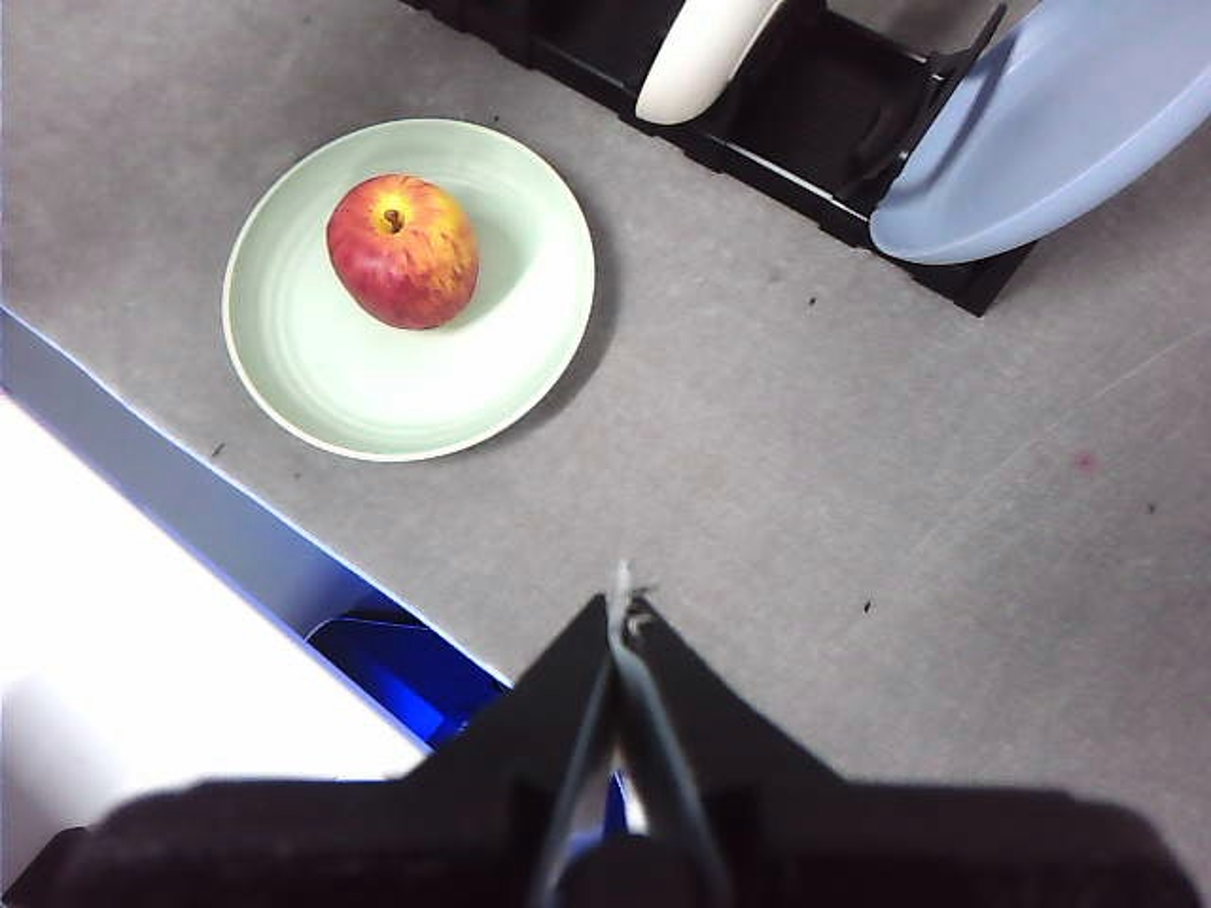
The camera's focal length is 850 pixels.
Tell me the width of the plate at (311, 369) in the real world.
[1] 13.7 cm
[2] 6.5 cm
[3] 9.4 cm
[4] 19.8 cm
[4]
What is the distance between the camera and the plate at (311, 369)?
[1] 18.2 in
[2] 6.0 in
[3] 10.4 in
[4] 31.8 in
[1]
